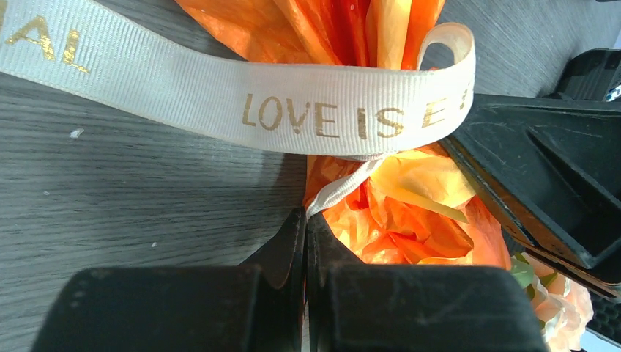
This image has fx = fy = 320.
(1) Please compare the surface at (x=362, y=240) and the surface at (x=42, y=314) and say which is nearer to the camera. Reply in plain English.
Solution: The surface at (x=42, y=314) is closest.
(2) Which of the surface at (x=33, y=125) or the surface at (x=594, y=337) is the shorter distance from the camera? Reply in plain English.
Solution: The surface at (x=33, y=125), by the look of it.
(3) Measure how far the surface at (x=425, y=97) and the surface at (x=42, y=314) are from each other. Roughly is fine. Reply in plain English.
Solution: Estimated: 5 in.
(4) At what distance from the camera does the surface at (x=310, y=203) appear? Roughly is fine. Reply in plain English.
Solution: It's roughly 6 in from the lens.
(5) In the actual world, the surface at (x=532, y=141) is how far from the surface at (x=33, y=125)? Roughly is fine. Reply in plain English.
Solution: Just about 6 in.
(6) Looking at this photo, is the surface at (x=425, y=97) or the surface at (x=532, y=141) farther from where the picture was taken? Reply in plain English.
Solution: That's the surface at (x=532, y=141).
